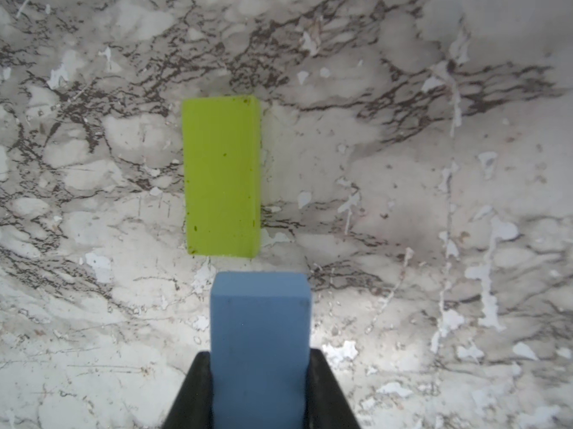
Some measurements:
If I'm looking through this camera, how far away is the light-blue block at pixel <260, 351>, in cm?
7.8 centimeters
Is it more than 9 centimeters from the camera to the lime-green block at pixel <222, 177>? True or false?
true
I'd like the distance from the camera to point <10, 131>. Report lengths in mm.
129 millimeters
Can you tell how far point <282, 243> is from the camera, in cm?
13.1 centimeters
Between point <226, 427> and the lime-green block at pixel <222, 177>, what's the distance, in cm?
7.7 centimeters
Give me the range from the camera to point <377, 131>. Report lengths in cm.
12.0 centimeters
